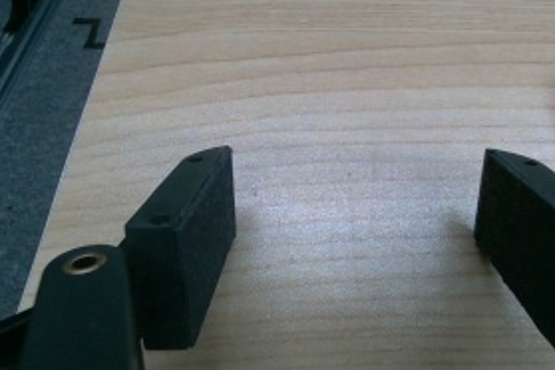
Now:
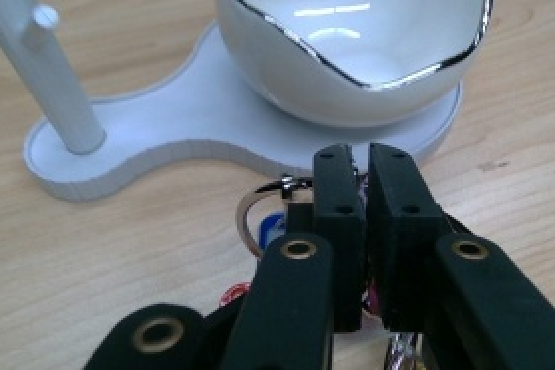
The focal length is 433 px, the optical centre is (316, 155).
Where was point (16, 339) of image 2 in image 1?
[383, 79]
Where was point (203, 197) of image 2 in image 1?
out of view
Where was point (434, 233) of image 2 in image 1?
on the gripper
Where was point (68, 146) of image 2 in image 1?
out of view
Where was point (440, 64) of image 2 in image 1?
out of view
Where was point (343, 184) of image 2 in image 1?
on the gripper
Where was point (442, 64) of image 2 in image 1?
out of view
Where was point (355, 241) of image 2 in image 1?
on the gripper
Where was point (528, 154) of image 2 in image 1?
out of view
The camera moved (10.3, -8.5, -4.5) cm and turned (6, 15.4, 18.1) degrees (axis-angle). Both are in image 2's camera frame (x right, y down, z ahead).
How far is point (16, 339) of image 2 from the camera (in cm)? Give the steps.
Same point in image 1: (383, 79)
Lens distortion: small
Without the rotation = (383, 79) rotated by (-6, -15.4, -18.1) degrees = (248, 126)
Disparity in x = 248 - 16 = 232 px
Pixels from centre = 248 - 316 = -68 px
Depth = (focal length * move right - pixels from centre * move ahead) / disparity = (433 * 10.3 - (-68) * (-4.5)) / 232 = (4459.9 - 306) / 232 = 4153.9 / 232 = 17.9 cm
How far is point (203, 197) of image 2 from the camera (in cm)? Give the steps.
Same point in image 1: out of view, so can't triangulate
Depth ~ 22.3 cm
